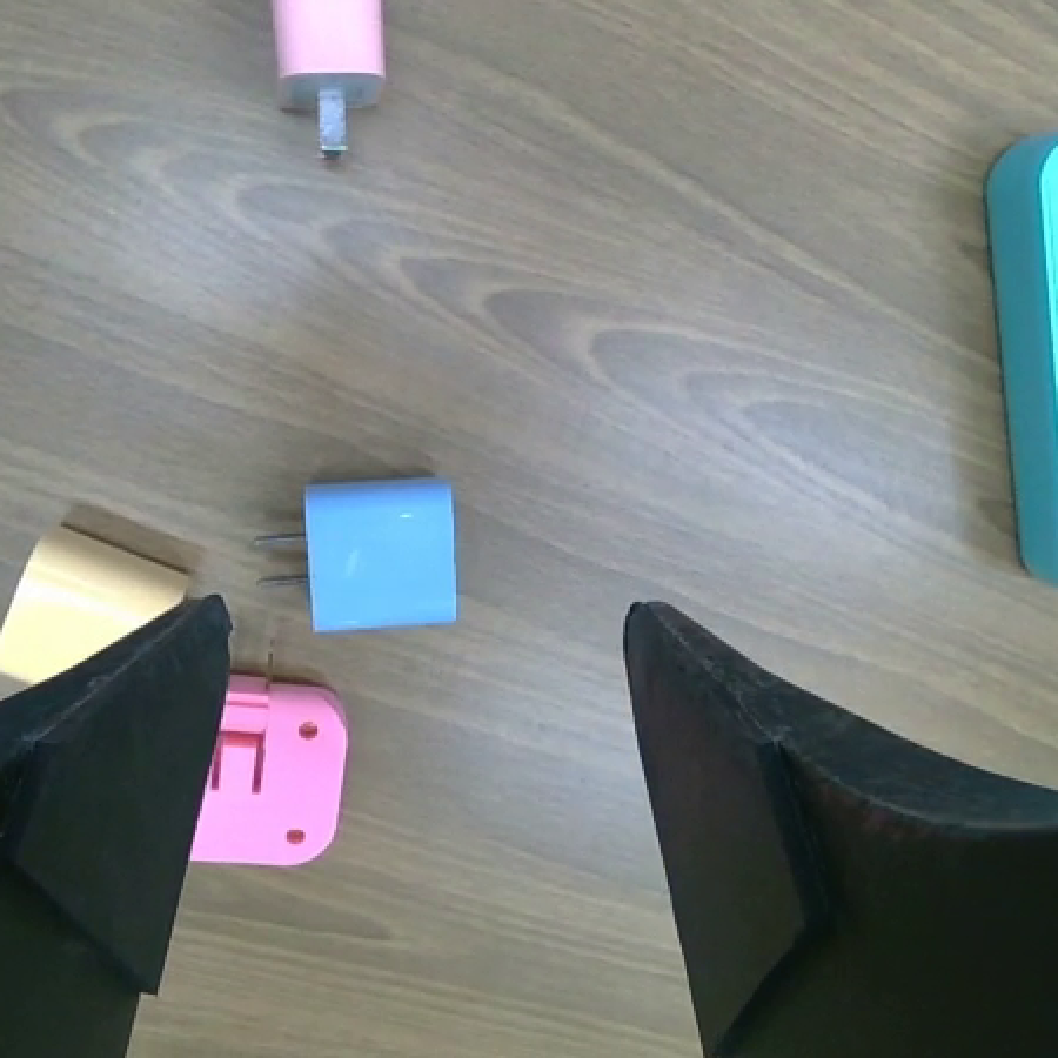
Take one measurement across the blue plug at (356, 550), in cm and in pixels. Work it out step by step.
Physical size ≈ 4.2 cm
Edge pixels: (351, 480), (362, 628)
Size in pixels = √((362 − 351)² + (628 − 480)²) = 148 px
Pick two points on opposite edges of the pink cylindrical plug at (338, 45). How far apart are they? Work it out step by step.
Physical size ≈ 2.6 cm
Edge pixels: (276, 49), (384, 43)
Size in pixels = √((384 − 276)² + (49 − 43)²) = 108 px
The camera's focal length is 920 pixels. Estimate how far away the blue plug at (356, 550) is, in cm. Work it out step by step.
Distance = focal length × physical size ÷ size in pixels = 920 × 4.2 ÷ 148 = 26.1 cm
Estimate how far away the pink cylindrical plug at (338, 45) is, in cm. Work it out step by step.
Distance = focal length × physical size ÷ size in pixels = 920 × 2.6 ÷ 108 = 22.1 cm
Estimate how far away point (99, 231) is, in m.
0.257
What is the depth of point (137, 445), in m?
0.271
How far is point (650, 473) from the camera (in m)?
0.298
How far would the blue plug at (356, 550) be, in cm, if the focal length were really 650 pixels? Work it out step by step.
Distance = focal length × physical size ÷ size in pixels = 650 × 4.2 ÷ 148 = 18.4 cm
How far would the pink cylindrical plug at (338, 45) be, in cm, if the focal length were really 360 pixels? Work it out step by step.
Distance = focal length × physical size ÷ size in pixels = 360 × 2.6 ÷ 108 = 8.7 cm
